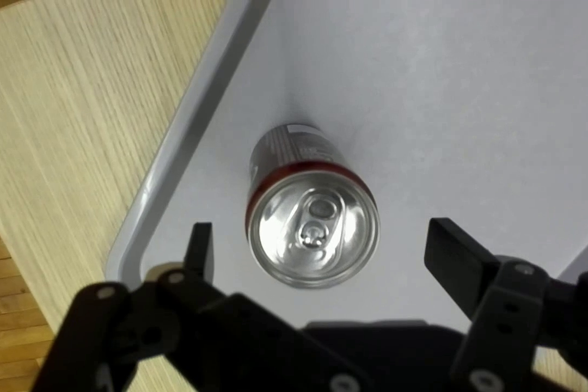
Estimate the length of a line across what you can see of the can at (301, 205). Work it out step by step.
Real span ~ 5.2 cm
Opposite edges: (248, 201), (377, 212)
Span in pixels = sqrt((377 - 248)**2 + (212 - 201)**2) = 129 px
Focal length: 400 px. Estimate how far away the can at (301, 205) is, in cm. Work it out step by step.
Distance from the camera = focal length * real span / span in pixels = 400 * 5.2 / 129 = 16.1 cm
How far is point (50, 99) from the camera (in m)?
0.26
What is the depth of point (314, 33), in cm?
23.5
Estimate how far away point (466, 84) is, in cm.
24.1
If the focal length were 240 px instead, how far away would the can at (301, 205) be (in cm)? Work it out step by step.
Distance from the camera = focal length * real span / span in pixels = 240 * 5.2 / 129 = 9.7 cm
